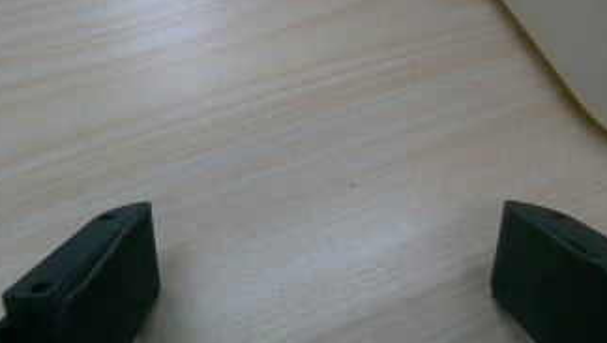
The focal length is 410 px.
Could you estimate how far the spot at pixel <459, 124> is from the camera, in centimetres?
The depth is 13.0 centimetres.
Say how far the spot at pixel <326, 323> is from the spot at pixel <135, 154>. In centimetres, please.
7.3 centimetres
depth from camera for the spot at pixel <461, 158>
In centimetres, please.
It's roughly 12.3 centimetres from the lens.
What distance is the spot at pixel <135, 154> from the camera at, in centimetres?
The spot at pixel <135, 154> sits about 12.0 centimetres away.
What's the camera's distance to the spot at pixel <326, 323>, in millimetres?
Estimated at 96 millimetres.
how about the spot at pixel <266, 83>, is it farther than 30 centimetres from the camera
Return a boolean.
False
